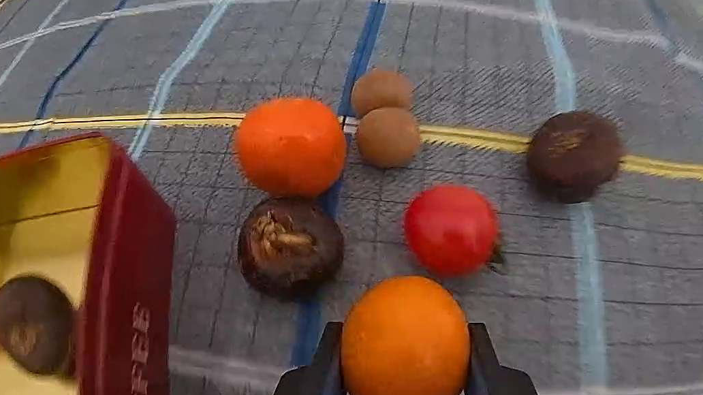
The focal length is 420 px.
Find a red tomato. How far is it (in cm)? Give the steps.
Pixel: (451, 229)
Opposite edges: (402, 231), (499, 231)
Span in the image = 499 - 402 = 97 px
Actual span: about 3.2 cm
Depth = focal length * actual span / span in the image = 420 * 3.2 / 97 = 13.9 cm
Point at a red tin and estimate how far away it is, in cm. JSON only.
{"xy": [127, 284], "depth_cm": 10.9}
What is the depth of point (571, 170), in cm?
14.8
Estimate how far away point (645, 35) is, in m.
0.231
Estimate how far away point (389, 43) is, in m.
0.207
